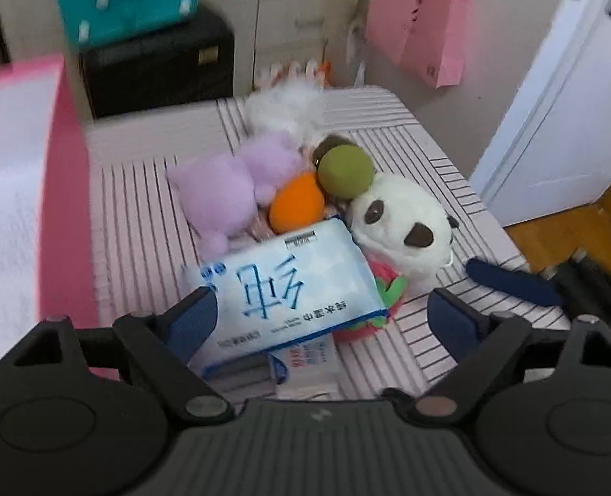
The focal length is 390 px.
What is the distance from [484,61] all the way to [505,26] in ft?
0.34

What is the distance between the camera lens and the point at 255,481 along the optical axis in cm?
4.6

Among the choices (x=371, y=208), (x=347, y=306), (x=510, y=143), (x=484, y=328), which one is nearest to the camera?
(x=484, y=328)

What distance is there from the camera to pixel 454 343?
0.403 feet

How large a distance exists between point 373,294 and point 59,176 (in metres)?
0.22

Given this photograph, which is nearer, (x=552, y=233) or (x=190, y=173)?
(x=190, y=173)

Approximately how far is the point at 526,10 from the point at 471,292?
644 mm

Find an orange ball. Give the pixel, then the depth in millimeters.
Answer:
(297, 201), 293 millimeters

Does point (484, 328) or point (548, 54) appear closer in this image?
point (484, 328)

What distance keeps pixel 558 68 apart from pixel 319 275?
78.3 cm

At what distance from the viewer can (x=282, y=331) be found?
24.4 centimetres

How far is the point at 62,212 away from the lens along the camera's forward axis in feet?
0.68

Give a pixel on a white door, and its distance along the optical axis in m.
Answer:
(604, 52), 0.642 m

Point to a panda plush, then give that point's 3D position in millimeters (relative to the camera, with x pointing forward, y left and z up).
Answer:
(402, 230), at (264, -67, 12)

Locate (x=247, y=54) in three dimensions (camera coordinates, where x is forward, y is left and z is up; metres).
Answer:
(1.088, 0.184, 0.589)

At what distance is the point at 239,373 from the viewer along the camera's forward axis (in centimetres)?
25.7

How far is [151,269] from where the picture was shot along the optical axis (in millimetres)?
289

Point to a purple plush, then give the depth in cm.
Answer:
(232, 188), 29.3 cm

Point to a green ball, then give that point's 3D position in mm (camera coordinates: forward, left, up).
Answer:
[345,170], at (281, -29, 57)

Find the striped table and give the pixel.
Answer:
[420, 130]

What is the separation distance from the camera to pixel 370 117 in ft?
1.44

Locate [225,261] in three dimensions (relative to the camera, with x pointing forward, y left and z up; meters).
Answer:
(0.269, 0.056, -0.010)

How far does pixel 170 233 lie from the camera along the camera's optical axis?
12.21 inches
